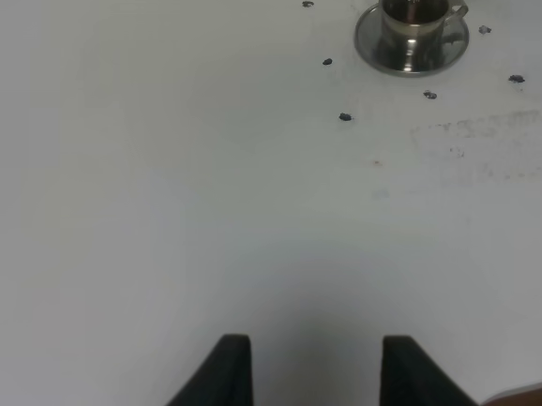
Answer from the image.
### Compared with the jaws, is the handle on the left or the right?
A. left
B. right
B. right

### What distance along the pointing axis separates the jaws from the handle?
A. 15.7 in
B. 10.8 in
A. 15.7 in

